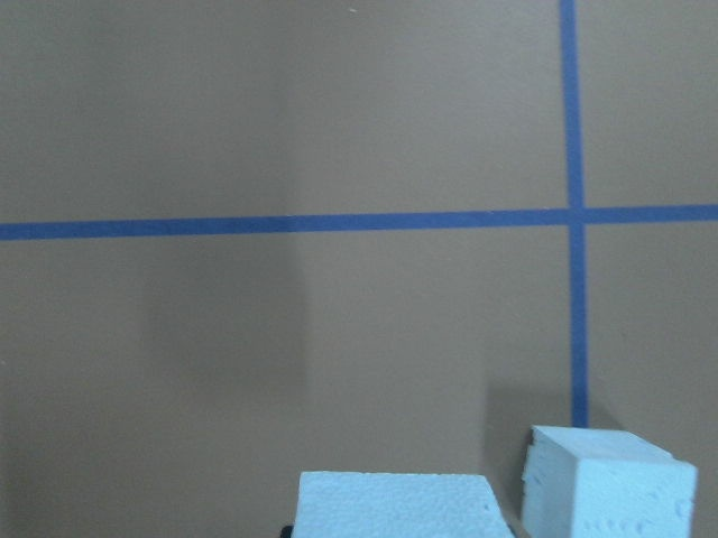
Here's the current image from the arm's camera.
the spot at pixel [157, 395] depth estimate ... 31.3 centimetres
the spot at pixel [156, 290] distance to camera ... 31.6 centimetres
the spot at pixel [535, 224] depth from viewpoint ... 31.9 centimetres
